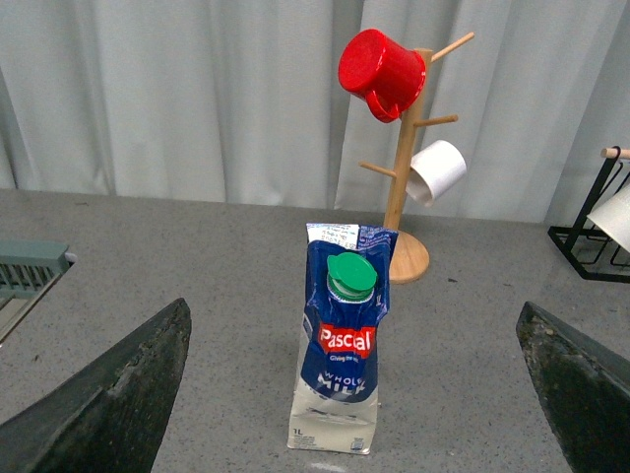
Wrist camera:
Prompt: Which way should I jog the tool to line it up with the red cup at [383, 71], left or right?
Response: right

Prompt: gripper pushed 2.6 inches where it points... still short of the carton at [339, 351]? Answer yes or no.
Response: yes

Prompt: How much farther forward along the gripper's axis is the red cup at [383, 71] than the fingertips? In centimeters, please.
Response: around 34.3 centimeters

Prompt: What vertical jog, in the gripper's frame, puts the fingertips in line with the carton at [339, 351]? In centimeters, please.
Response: 11.9 centimeters down

